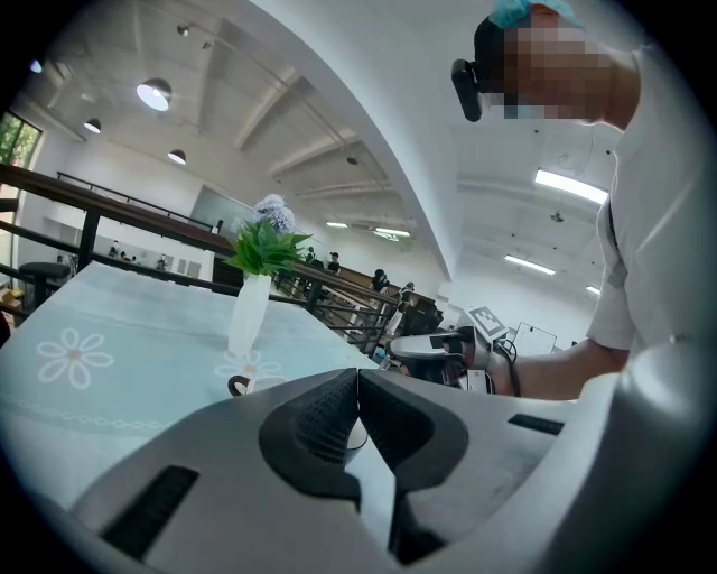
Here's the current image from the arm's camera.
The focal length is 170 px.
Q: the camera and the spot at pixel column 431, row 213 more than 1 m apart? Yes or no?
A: yes
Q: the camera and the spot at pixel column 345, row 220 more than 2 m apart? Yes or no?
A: yes
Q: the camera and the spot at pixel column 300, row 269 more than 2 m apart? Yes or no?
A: no
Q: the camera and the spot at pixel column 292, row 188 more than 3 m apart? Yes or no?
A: yes
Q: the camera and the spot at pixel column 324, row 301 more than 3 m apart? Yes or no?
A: yes
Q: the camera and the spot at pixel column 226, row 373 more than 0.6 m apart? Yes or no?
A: no
